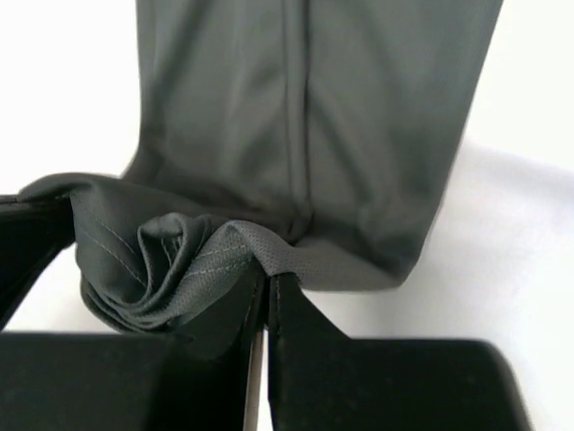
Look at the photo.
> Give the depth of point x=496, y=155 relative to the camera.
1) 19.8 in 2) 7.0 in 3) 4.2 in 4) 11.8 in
2
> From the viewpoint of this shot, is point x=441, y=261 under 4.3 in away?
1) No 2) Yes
1
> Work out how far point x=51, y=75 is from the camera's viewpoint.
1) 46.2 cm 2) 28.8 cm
2
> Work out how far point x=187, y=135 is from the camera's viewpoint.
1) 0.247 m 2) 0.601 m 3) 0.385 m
1
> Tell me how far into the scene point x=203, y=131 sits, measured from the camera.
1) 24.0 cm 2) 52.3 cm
1
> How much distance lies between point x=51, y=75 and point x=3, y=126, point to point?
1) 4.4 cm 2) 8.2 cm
2
